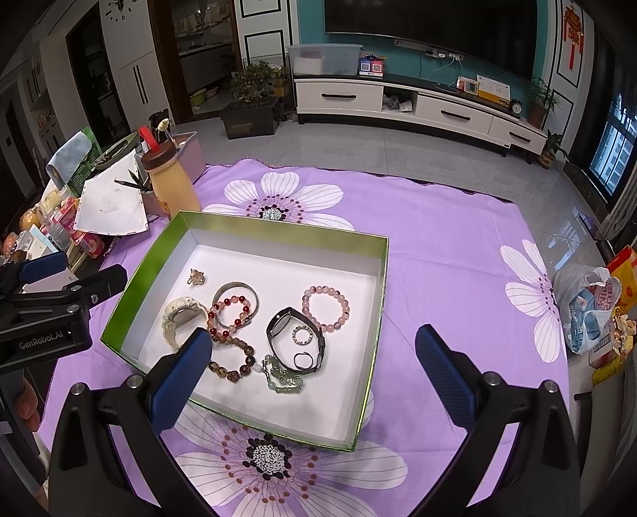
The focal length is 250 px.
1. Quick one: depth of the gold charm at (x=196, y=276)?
around 30.1 centimetres
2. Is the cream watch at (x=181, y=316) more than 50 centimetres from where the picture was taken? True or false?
false
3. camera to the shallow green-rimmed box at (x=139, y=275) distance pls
around 24.2 centimetres
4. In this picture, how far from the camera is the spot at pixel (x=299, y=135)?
around 152.8 centimetres
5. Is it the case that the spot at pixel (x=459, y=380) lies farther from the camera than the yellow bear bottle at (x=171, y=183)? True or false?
false
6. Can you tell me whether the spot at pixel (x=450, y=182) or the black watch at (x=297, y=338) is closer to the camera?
the black watch at (x=297, y=338)
